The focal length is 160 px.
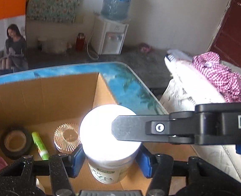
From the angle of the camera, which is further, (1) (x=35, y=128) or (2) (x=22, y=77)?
(2) (x=22, y=77)

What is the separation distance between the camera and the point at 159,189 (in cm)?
6.2

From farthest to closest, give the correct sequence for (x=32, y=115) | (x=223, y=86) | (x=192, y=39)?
(x=192, y=39)
(x=223, y=86)
(x=32, y=115)

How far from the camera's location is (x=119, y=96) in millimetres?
425

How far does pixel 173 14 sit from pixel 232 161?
6.753 ft

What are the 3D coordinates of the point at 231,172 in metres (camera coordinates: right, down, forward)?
(0.384, 0.240, 0.386)

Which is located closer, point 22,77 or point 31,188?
point 31,188

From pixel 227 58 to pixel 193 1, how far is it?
126.1cm

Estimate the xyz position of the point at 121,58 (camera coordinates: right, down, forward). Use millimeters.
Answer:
(15, -443, 1705)

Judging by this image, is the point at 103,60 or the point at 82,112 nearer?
the point at 82,112

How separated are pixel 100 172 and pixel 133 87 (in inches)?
14.25

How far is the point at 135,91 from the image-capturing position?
461 mm

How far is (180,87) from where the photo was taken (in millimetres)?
600

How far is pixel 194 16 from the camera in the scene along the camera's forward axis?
2041 mm

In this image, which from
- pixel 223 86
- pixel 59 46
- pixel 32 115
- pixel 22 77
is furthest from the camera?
pixel 59 46

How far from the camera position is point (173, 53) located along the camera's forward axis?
2.149 feet

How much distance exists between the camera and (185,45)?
2415 mm

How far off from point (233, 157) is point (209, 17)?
2.681m

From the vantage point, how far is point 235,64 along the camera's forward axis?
88.76 inches

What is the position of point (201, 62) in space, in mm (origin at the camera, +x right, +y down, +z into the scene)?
(334, -149, 574)

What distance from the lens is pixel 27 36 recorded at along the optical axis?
4.269 feet

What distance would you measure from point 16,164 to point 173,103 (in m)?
0.633

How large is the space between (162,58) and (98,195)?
2140 millimetres
